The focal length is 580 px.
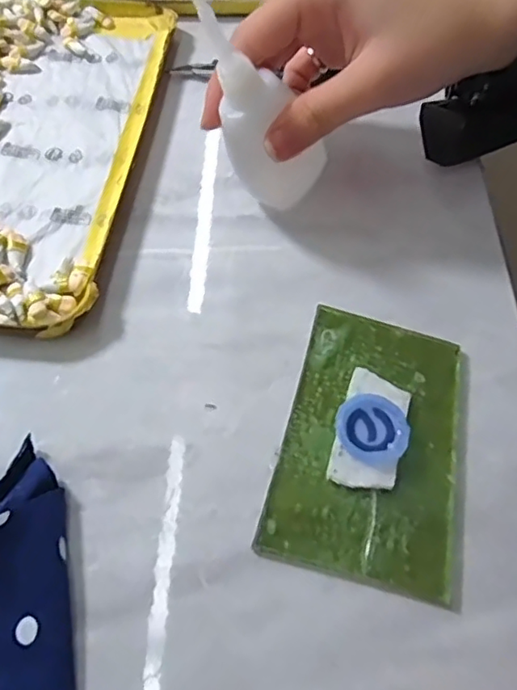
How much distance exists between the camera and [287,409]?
24.5 centimetres

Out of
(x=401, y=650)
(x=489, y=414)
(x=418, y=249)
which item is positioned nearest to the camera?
(x=401, y=650)

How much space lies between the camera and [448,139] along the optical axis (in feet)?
0.96

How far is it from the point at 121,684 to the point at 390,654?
0.290ft

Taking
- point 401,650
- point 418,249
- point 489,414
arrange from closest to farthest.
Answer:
point 401,650
point 489,414
point 418,249

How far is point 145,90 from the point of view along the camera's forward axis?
32.9cm

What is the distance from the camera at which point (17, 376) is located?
0.811 ft

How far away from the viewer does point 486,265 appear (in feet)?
0.92

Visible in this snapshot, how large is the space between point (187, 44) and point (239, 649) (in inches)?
13.39

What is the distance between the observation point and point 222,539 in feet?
0.73

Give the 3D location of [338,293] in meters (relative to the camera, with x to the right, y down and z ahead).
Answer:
(0.037, -0.025, 0.271)

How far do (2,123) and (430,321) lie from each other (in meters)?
0.25

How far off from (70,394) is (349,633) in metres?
0.14

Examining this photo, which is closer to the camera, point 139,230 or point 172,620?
point 172,620

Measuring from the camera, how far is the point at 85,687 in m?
0.20

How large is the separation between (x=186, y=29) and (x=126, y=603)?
13.23 inches

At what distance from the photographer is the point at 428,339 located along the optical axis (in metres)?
0.26

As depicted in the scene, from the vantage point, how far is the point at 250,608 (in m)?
0.21

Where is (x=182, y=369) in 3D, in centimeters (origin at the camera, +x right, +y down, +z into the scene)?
(-3.3, 1.0, 25.4)

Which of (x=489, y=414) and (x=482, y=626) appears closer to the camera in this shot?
(x=482, y=626)

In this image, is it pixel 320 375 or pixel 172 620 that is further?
pixel 320 375

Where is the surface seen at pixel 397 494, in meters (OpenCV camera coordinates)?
(0.052, 0.055, 0.227)

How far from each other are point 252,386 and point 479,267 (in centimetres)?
12.6
